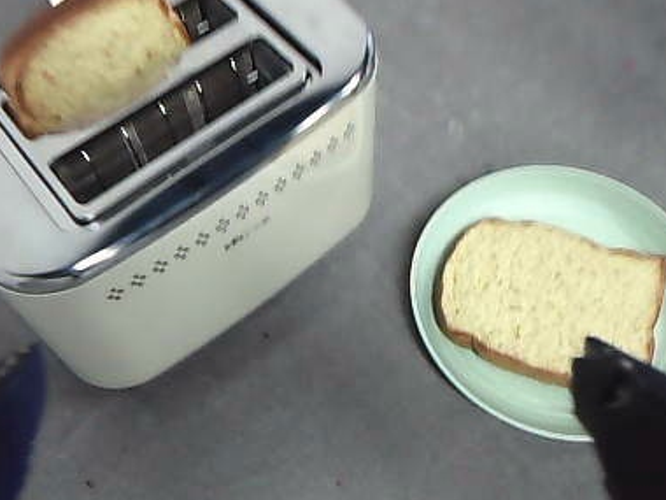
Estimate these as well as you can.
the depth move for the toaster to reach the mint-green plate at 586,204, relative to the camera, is farther
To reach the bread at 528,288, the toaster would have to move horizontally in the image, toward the right.
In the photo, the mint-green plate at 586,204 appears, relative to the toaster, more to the right.
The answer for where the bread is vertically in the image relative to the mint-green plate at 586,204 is down.
